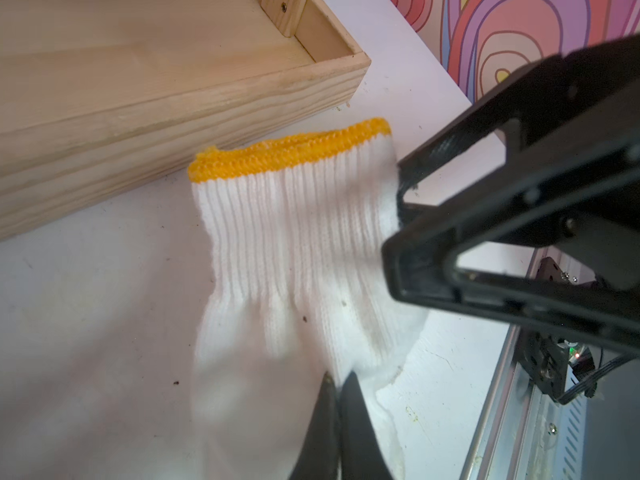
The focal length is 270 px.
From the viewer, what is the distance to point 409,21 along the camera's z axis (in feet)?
1.832

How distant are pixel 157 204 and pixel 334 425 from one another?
18.1 centimetres

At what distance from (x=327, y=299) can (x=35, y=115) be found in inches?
8.65

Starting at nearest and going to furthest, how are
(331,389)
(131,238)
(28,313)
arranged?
(331,389) < (28,313) < (131,238)

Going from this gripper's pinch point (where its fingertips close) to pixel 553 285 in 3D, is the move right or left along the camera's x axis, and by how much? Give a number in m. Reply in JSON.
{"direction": "right", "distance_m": 0.056}

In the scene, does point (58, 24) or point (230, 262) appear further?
point (58, 24)

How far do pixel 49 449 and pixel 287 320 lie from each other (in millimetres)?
132

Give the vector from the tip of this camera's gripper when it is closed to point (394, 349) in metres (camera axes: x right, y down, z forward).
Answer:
(0.024, -0.007, 0.014)

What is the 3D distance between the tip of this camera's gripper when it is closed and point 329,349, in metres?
0.012

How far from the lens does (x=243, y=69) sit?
274 mm

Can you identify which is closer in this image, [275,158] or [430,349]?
[275,158]

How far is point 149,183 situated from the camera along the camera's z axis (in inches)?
7.68

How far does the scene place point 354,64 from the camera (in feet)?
0.902

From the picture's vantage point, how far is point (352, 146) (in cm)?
9.3

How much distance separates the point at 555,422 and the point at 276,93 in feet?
1.375

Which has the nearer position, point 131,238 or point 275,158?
point 275,158

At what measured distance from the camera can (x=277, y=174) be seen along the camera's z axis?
0.311 ft

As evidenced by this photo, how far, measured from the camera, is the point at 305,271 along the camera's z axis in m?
0.101

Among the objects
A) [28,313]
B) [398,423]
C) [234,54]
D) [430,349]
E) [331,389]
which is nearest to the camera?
[331,389]

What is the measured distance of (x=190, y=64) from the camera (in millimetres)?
247

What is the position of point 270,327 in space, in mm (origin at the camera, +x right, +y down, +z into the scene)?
(-18, 31, 103)

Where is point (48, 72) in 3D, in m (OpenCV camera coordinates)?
(-0.184, -0.107, 0.194)

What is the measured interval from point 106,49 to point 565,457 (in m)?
0.551

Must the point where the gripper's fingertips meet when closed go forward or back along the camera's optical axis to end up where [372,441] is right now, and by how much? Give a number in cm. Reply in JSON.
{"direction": "back", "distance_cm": 3.1}

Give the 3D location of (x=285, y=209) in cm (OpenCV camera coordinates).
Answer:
(-1.2, -1.0, 9.8)

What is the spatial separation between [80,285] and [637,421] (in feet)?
2.076

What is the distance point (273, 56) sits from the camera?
30.1 centimetres
